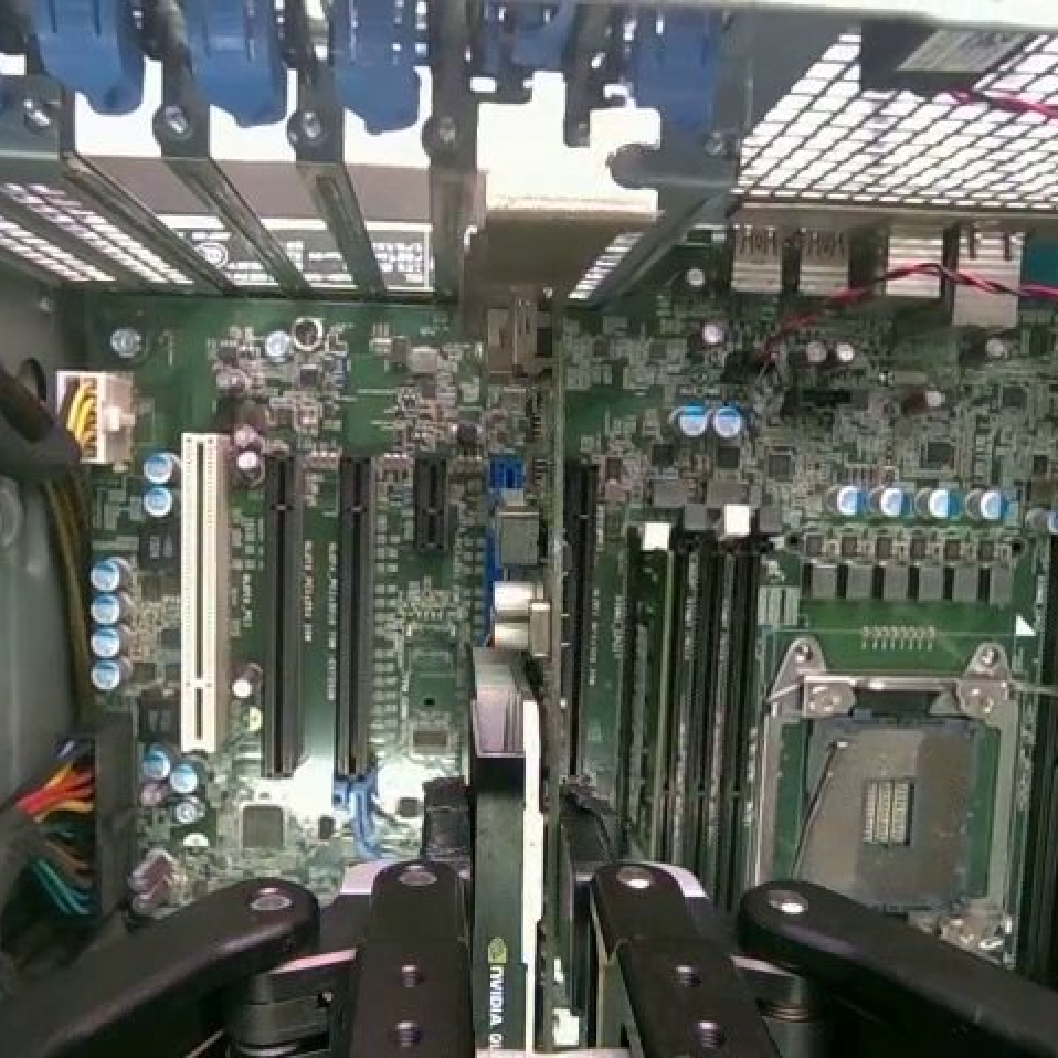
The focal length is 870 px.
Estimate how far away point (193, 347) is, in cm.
23.9
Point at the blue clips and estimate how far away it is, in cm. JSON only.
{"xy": [228, 54], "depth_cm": 11.6}
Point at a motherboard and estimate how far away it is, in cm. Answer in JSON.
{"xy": [316, 394], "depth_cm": 24.1}
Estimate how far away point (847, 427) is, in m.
0.246
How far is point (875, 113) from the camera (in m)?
0.151
